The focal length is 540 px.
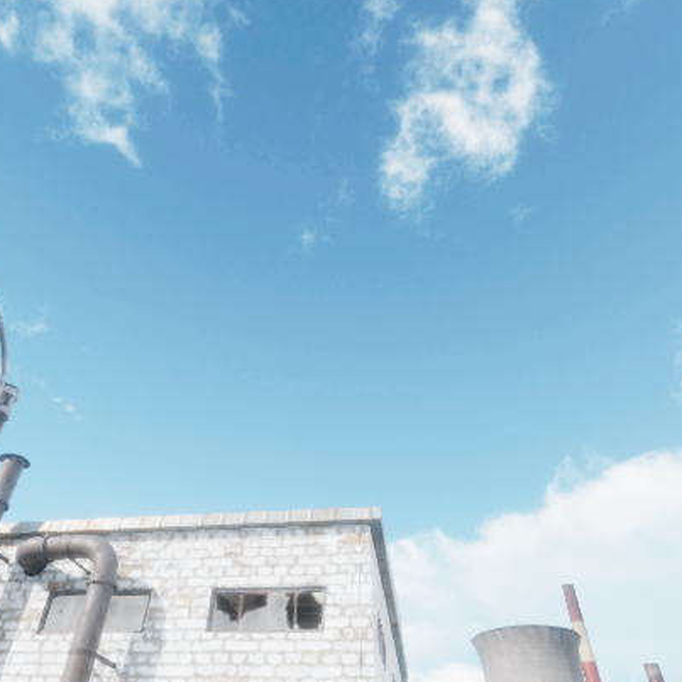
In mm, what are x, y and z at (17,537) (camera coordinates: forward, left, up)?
(14645, 9385, -5780)

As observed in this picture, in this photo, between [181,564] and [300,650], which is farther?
[181,564]

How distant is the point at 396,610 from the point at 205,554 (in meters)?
9.24

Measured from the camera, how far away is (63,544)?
42.6ft

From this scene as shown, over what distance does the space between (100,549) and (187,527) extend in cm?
223

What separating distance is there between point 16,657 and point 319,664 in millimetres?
7589

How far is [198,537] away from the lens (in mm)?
14041

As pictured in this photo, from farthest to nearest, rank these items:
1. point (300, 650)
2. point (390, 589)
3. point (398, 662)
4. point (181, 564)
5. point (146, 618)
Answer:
point (398, 662) → point (390, 589) → point (181, 564) → point (146, 618) → point (300, 650)

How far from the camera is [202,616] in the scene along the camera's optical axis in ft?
41.3

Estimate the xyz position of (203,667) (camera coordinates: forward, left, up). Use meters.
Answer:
(11.78, 3.18, -7.58)

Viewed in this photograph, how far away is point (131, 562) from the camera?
1375cm

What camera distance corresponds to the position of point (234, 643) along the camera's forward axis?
12079mm

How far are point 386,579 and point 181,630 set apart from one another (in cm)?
669

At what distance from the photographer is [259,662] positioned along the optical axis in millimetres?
11748

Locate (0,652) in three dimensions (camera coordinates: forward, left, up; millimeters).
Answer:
(12459, 8531, -7869)

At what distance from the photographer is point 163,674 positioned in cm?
1177

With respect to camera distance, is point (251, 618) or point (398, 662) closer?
point (251, 618)

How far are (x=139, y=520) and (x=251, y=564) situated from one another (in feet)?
11.5

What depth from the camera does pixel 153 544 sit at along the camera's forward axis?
14053 millimetres

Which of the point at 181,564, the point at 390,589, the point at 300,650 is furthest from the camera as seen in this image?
the point at 390,589

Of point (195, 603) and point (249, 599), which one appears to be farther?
point (249, 599)

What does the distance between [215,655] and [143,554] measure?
3475mm

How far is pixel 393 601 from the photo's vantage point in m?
18.0
